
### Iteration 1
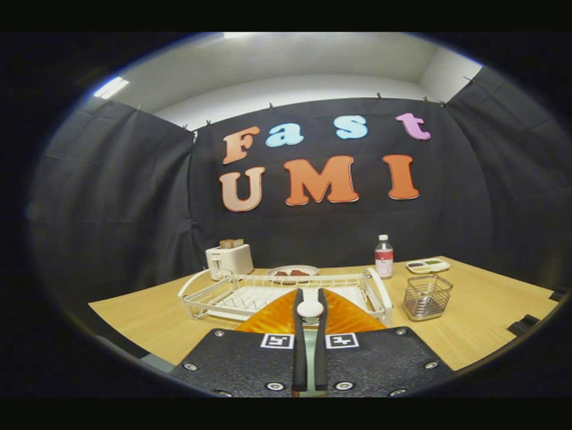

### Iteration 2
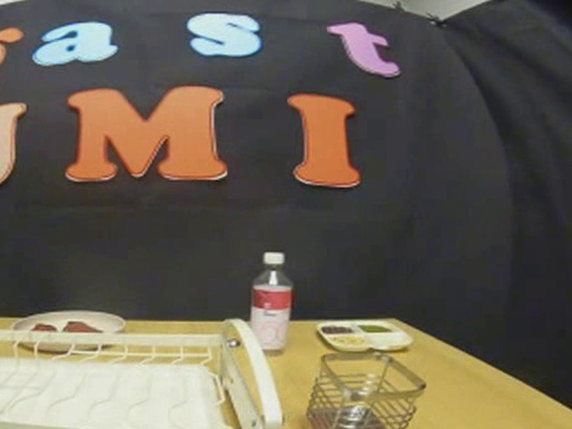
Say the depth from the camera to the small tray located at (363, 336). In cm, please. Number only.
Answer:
69.9
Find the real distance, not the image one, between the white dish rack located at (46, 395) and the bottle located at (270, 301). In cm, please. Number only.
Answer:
34.9
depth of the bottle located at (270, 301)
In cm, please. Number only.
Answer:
59.3
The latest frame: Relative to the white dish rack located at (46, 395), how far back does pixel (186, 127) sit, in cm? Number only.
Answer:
50.5
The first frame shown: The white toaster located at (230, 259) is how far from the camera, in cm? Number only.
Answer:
65.9
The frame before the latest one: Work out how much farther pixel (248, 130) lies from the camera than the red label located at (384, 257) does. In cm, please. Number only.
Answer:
49.1
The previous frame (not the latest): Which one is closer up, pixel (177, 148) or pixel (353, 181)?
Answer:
pixel (353, 181)
